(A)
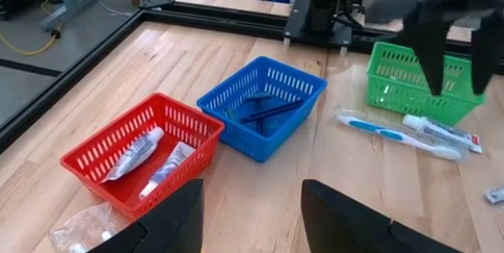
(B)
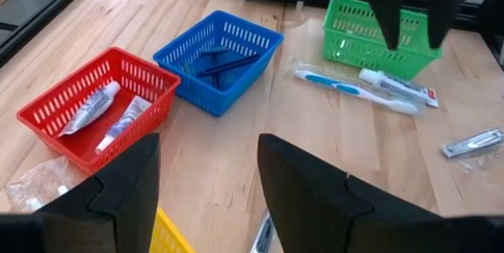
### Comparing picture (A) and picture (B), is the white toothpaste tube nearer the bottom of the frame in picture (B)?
no

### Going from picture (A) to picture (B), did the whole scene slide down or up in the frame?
up

